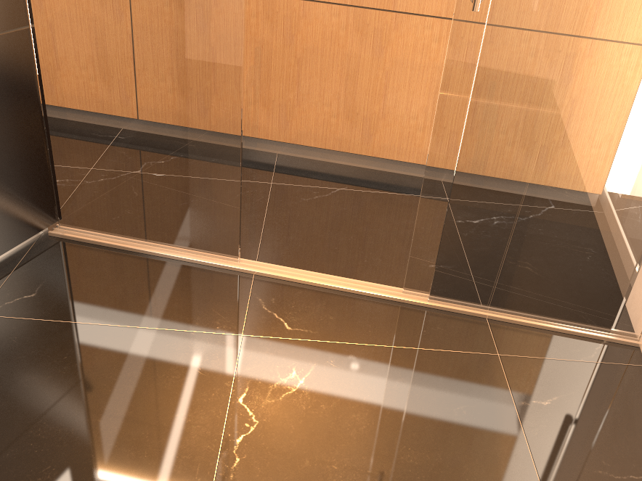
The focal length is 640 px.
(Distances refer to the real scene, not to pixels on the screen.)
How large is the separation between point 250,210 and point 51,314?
1162mm

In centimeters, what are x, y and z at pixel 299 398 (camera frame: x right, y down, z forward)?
(-7, 55, 222)

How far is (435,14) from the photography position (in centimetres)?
334

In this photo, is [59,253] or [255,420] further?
[59,253]

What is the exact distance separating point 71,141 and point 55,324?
801 mm

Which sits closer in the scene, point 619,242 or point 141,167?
point 619,242

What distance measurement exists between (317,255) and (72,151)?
1.17 meters

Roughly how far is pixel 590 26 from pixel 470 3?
1.28 ft

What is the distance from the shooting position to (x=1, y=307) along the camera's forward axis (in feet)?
8.22

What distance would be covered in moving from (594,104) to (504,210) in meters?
0.50

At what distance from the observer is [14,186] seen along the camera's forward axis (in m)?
2.68

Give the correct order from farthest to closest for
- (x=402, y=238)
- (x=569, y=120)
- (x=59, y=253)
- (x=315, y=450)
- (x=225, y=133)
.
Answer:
(x=402, y=238) > (x=59, y=253) > (x=225, y=133) > (x=569, y=120) > (x=315, y=450)

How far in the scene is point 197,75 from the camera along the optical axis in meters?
2.48

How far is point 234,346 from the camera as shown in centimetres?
242

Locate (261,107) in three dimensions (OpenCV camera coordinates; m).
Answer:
(-0.35, -0.78, 3.80)

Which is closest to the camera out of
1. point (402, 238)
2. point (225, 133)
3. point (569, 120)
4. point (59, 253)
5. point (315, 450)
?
point (315, 450)

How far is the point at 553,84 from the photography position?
7.20 ft

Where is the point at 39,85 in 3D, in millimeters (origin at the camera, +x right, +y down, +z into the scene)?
(-1149, -635, 2641)

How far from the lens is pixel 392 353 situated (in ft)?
8.08

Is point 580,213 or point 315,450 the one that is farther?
point 580,213

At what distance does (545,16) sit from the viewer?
6.88ft

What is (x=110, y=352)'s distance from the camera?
2.34 metres

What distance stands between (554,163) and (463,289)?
64 centimetres
